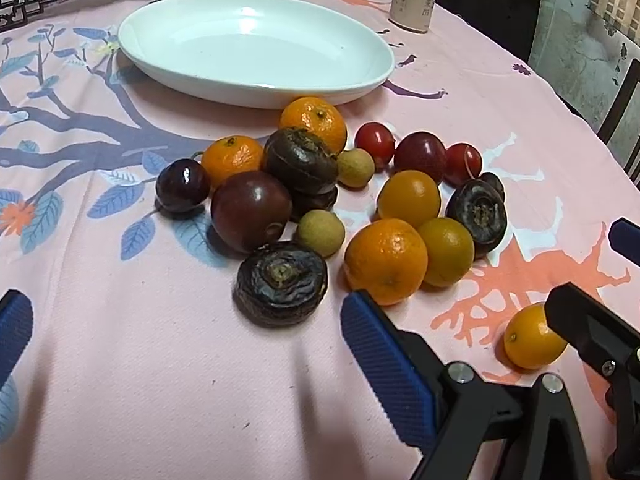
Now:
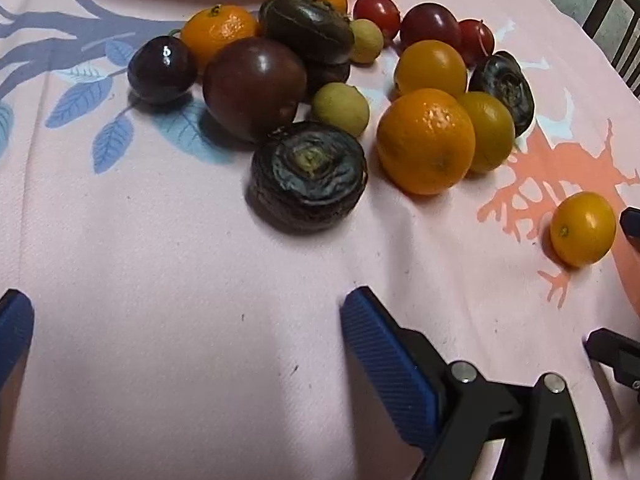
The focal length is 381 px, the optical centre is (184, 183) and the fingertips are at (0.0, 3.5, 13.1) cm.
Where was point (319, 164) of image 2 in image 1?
[288, 276]
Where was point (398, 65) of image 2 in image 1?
[382, 191]
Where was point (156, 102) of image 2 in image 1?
[175, 211]
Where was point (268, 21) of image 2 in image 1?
[268, 156]
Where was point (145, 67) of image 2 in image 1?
[169, 182]
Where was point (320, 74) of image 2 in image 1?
[306, 202]
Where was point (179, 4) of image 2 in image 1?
[207, 123]
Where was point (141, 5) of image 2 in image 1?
[176, 120]
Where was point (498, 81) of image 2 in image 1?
[472, 205]
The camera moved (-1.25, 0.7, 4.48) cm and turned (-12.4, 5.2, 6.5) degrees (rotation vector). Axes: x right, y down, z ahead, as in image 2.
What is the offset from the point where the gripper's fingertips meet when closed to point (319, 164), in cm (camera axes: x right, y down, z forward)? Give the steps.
In image 1: (288, 276)
Lens distortion: small
Without the rotation = (288, 276) rotated by (12.4, -5.2, -6.5) degrees = (254, 181)
Shift in x = 254 - 319 = -65 px
Pixels from centre = 254 - 184 = 70 px
Depth = (focal length * move right - pixels from centre * move ahead) / shift = (381 * (-1.25) - 70 * 4.48) / (-65) = (-476.25 - 313.6) / (-65) = -789.85 / (-65) = 12.2 cm
Right of the camera: about 4.5 cm
Down from the camera: about -0.6 cm
Offset = (right, down, depth) - fingertips = (4.5, -0.6, 12.2) - (0.0, 3.5, 13.1) = (4.5, -4.1, -0.9) cm
Between the fingers? no
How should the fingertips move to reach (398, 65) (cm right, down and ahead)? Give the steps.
In image 1: (382, 191)
Lens distortion: too large to triangulate
Estimated depth: about 15.4 cm
Right of the camera: about 10.1 cm
Down from the camera: about -5.6 cm
Offset = (right, down, depth) - fingertips = (10.1, -5.6, 15.4) - (0.0, 3.5, 13.1) = (10.1, -9.1, 2.3) cm
Between the fingers? no
